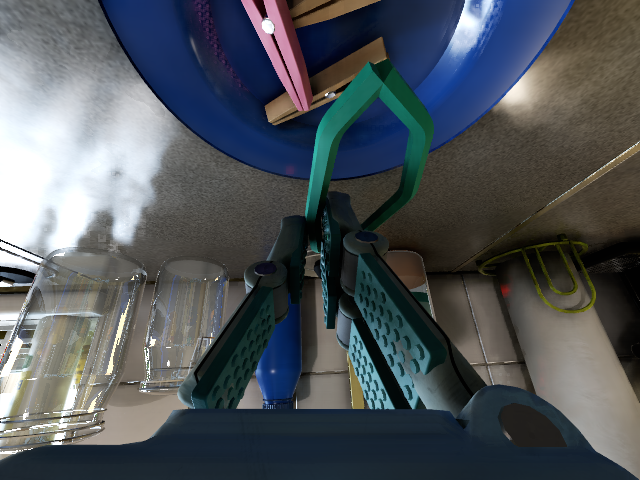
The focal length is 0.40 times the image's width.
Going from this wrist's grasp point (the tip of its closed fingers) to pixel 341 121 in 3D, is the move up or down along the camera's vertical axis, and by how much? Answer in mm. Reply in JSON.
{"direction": "up", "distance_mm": 38}

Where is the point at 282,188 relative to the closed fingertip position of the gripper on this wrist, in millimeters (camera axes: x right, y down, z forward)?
(-31, -50, 116)

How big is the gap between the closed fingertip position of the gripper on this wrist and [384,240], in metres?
0.05

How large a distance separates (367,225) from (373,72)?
8.4 cm

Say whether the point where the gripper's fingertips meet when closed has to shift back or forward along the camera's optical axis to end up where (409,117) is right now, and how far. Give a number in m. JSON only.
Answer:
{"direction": "back", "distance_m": 0.048}

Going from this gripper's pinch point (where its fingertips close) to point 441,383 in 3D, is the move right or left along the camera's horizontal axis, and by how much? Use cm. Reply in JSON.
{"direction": "right", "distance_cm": 2.5}

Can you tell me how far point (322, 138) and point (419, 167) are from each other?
0.04 metres

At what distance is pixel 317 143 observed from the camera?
0.289 feet

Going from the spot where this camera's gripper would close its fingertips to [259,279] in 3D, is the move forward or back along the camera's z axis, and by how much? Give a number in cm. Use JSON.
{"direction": "back", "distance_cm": 4.1}

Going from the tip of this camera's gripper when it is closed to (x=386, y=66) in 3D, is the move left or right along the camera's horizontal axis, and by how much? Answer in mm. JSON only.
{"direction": "right", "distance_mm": 20}

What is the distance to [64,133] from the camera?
0.18 meters

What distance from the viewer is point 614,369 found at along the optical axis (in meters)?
0.32

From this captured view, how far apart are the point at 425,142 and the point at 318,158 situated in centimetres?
3.7

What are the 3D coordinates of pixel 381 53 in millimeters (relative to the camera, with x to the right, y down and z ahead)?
(28, -86, 126)

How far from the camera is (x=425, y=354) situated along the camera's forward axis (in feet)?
0.17

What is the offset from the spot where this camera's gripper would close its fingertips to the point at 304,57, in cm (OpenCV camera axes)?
(-0.5, -9.6, 0.9)

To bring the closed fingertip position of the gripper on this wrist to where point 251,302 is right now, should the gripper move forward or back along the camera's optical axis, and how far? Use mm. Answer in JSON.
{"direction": "back", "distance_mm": 50}

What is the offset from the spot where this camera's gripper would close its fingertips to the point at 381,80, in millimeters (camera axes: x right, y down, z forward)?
(18, -44, -60)

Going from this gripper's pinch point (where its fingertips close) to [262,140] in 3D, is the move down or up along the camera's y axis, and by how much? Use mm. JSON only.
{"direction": "up", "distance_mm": 66}

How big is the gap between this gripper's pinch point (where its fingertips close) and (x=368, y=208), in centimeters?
16.7
